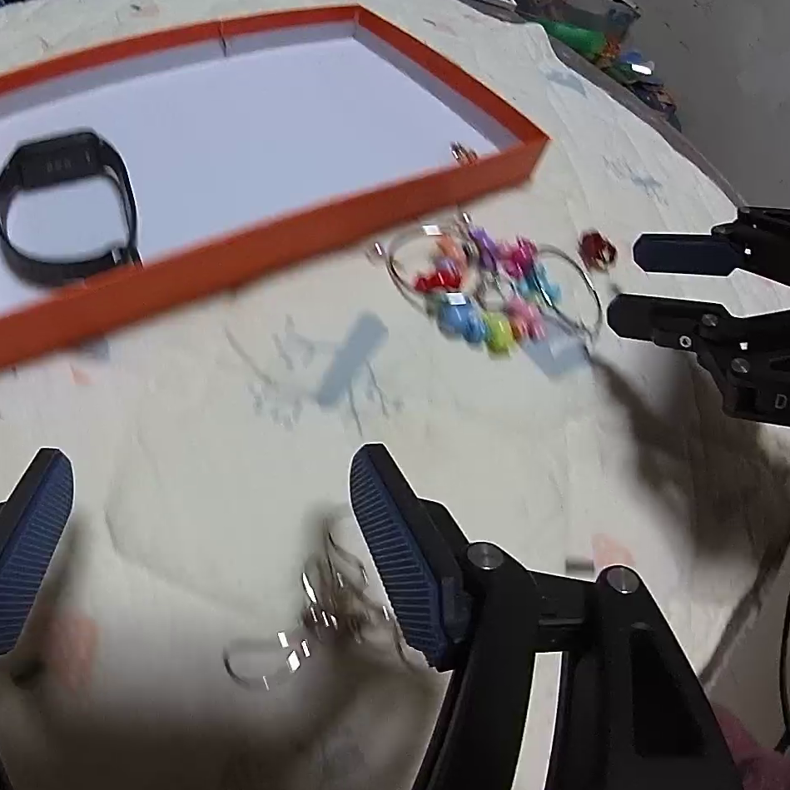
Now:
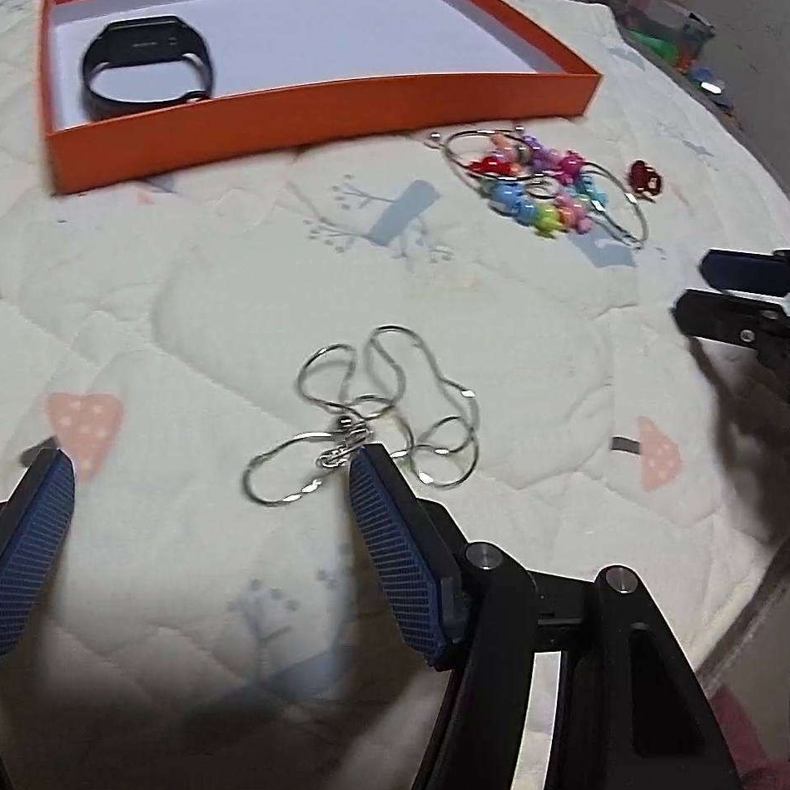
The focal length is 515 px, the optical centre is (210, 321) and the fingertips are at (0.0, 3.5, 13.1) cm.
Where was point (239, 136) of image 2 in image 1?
[170, 291]
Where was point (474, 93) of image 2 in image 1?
[417, 193]
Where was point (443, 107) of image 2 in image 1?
[385, 214]
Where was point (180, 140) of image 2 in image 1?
[106, 306]
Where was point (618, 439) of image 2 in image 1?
[571, 562]
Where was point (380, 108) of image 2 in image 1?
[318, 232]
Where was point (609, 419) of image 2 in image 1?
[564, 545]
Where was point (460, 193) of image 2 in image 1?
[408, 319]
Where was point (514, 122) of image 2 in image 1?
[460, 208]
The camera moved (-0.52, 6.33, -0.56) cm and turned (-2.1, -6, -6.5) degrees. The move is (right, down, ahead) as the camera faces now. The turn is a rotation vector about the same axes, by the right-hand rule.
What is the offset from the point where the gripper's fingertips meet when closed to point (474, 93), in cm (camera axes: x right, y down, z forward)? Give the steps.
Same point in image 1: (417, 193)
Lens distortion: too large to triangulate
Estimated depth ≈ 23.0 cm
Right of the camera ≈ 14.2 cm
Down from the camera ≈ -12.2 cm
From the fingertips = (right, down, depth) - fingertips = (14.2, -12.2, 23.0) - (0.0, 3.5, 13.1) = (14.2, -15.7, 9.9) cm
Between the fingers? no
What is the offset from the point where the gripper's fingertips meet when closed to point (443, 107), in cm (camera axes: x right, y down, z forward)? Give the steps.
Same point in image 1: (385, 214)
Lens distortion: too large to triangulate
Estimated depth ≈ 23.5 cm
Right of the camera ≈ 12.3 cm
Down from the camera ≈ -11.3 cm
From the fingertips = (right, down, depth) - fingertips = (12.3, -11.3, 23.5) - (0.0, 3.5, 13.1) = (12.3, -14.8, 10.4) cm
Between the fingers? no
